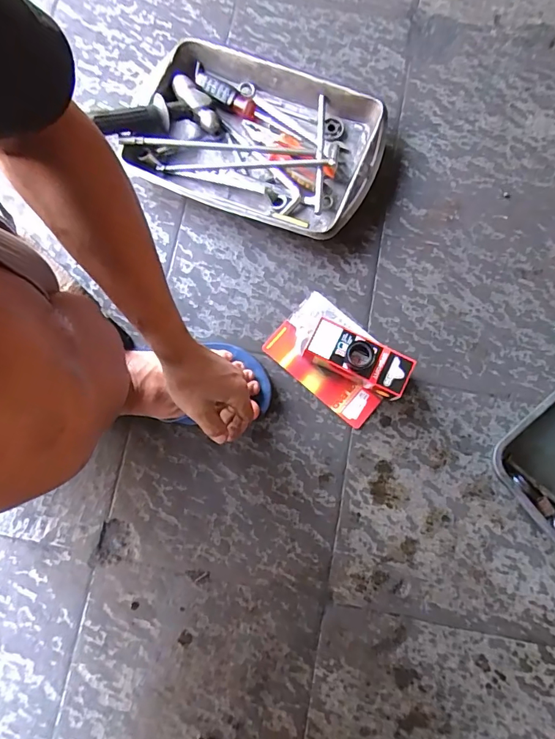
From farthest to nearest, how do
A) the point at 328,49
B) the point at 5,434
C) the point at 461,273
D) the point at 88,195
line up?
the point at 328,49 > the point at 461,273 > the point at 88,195 > the point at 5,434

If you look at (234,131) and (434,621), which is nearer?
(434,621)

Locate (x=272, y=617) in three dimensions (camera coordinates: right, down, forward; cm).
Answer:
(-0.6, 31.1, 56.2)

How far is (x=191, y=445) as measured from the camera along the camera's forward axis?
0.609 meters

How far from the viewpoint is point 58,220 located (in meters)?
0.400

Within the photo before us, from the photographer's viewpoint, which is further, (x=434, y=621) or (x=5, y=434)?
(x=434, y=621)

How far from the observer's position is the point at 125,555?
0.587 metres

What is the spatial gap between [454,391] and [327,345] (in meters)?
0.194

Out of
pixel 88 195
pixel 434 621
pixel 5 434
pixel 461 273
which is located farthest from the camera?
pixel 461 273

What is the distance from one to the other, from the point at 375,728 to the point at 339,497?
0.271 m

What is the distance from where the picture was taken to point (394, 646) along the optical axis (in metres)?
0.552

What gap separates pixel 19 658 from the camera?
0.563 m

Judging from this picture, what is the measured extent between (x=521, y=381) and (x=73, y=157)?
585 mm

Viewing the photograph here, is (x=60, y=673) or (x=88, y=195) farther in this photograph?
(x=60, y=673)

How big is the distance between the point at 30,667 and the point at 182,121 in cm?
77.1

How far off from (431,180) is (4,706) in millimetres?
904

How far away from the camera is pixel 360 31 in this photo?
2.380 feet

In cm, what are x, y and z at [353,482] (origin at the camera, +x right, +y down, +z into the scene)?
(10.1, 15.0, 59.3)

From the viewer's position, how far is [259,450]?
1.983 ft

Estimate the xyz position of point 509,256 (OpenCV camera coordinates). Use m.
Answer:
(0.335, -0.163, 0.642)

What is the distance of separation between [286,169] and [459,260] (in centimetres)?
28.4

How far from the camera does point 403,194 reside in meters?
0.668

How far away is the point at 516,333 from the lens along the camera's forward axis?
2.045ft
